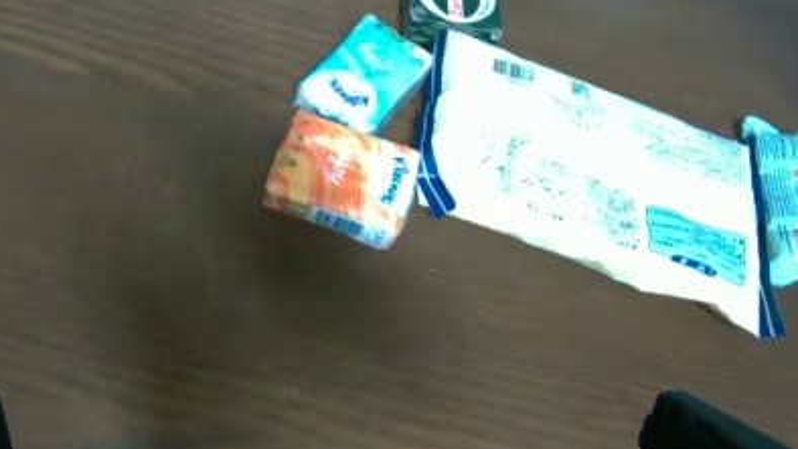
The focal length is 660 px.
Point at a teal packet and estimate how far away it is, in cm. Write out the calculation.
Location: (359, 85)
Edges: (335, 53), (393, 109)
Apparent size = √((393 - 335)² + (109 - 53)²) = 81 px
Real size ≈ 4.7 cm
Distance from the camera = focal length · real size / apparent size = 660 · 4.7 / 81 = 38.3 cm
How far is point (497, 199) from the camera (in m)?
0.353
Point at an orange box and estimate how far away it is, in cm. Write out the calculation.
Location: (341, 178)
Edges: (276, 154), (409, 204)
Apparent size = √((409 - 276)² + (204 - 154)²) = 142 px
Real size ≈ 7.4 cm
Distance from the camera = focal length · real size / apparent size = 660 · 7.4 / 142 = 34.4 cm
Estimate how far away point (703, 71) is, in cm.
47.8
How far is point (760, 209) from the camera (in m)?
0.395
